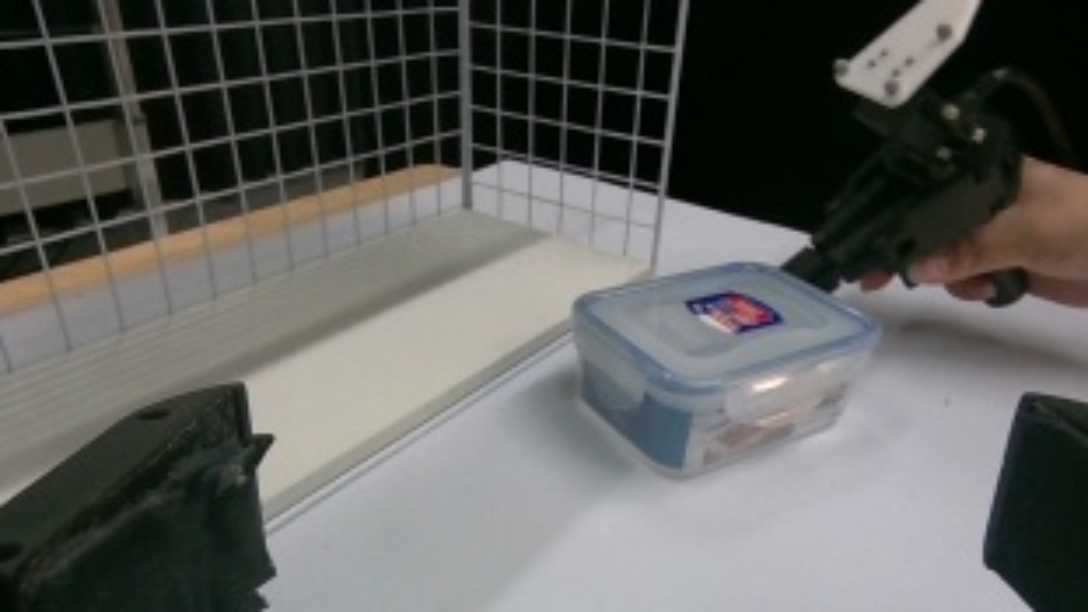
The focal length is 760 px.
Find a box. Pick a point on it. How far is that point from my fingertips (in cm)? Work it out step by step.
Where the fingertips would meet: at (617, 442), depth ≈ 11.4 cm
Box: at (725, 351), depth ≈ 31.0 cm
Forward = object depth − fingertip depth = 31.0 − 11.4 = 19.6 cm
Right of the fingertips ≈ 6.1 cm
Down from the fingertips ≈ -2.4 cm
Distance = √(forward² + right² + down²) = √(19.6² + 6.1² + (-2.4)²) = 20.7 cm
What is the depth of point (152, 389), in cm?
32.9
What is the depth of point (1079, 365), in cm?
42.9
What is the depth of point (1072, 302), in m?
0.416
